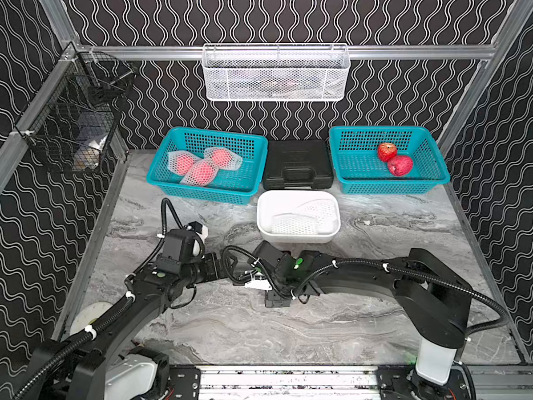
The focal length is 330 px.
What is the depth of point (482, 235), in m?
1.030
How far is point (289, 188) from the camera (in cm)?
111.7
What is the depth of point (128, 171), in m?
1.170
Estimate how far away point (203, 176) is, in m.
1.071
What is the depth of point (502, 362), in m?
0.794
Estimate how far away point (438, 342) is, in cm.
50.6
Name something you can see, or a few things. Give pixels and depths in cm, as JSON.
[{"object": "netted apple", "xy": [179, 161], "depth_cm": 109.9}, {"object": "metal base rail", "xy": [330, 393], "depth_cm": 75.4}, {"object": "black plastic tool case", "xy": [290, 165], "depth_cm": 111.4}, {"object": "white plastic tub", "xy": [286, 216], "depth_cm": 98.3}]
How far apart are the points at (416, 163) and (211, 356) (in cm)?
90.5
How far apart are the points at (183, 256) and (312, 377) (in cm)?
42.5
